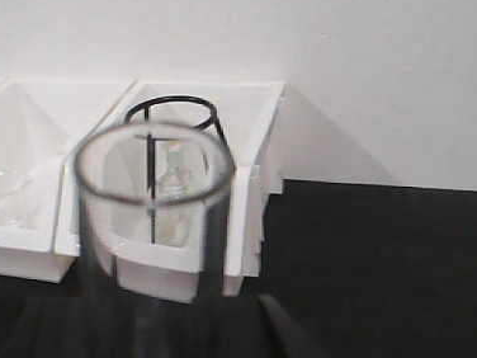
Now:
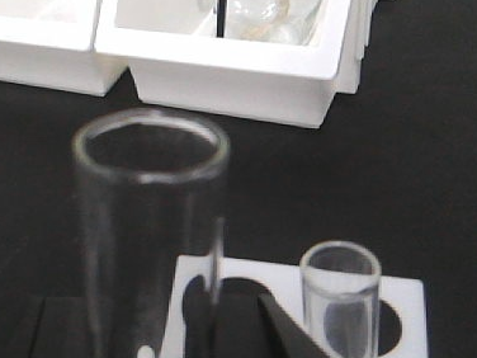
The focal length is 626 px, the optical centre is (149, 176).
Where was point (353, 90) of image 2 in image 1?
[256, 274]
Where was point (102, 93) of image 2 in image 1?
[57, 280]
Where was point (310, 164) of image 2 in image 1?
hidden
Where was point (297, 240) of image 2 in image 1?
out of view
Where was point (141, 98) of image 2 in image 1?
hidden
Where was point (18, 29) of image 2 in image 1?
out of view
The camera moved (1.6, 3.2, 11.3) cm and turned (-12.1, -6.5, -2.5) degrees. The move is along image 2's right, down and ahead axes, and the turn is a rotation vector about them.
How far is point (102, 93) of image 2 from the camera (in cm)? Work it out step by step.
In image 1: (57, 280)
Lens distortion: small
Without the rotation = (57, 280) rotated by (12.1, 6.5, 2.5) degrees = (128, 144)
Parallax in y = 144 - 93 = 51 px
Pixels from centre = 144 - 176 = -32 px
Depth = (focal length × move down - pixels from centre × move ahead) / parallax = (626 × 3.2 - (-32) × 11.3) / 51 = (2003.2 - (-361.6)) / 51 = 2364.8 / 51 = 46.4 cm
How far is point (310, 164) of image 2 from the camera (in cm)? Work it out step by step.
In image 1: hidden, so can't triangulate
Depth by eye ≈ 37.4 cm
